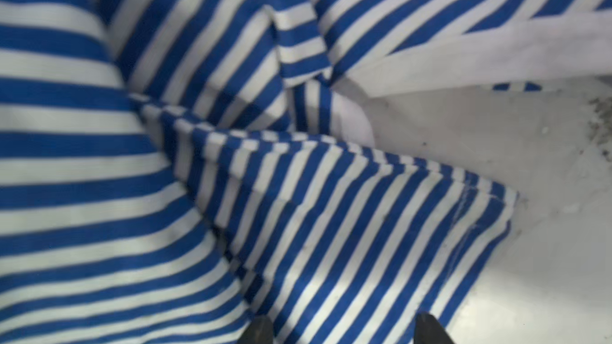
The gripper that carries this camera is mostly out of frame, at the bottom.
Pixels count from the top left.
> You're looking through the wrist camera. How would you move to aim straight at the cloth @ (151,190)?
A. 53 millimetres left / 41 millimetres down
B. 53 millimetres left / 41 millimetres up
C. 53 millimetres right / 41 millimetres up
D. 53 millimetres right / 41 millimetres down
B
> In the direction the gripper is pointing, how far off is the cloth @ (151,190) (millimeters)?
13 millimetres
